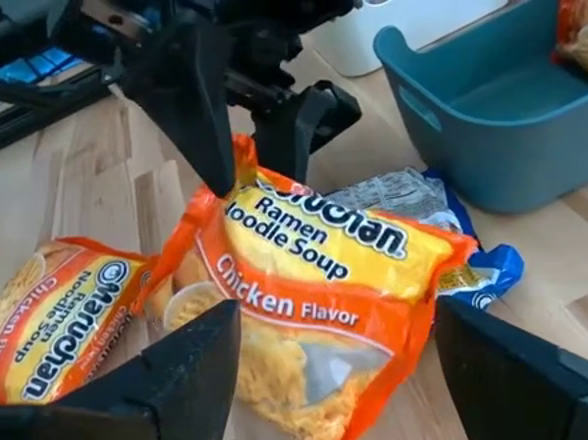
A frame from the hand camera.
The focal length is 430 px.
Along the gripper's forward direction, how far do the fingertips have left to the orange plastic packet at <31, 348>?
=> Looks like 12.9 centimeters.
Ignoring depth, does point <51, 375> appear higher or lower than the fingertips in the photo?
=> Point <51, 375> is lower in the photo.
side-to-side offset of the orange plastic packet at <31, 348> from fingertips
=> It comes to 17.8 centimeters left.
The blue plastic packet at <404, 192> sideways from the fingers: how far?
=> That's 5.0 centimeters right.
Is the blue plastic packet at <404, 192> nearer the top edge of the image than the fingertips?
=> Yes.
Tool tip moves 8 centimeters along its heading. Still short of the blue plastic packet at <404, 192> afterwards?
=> Yes.
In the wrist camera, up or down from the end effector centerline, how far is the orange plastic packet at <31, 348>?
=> Nudge it 10.1 centimeters down.
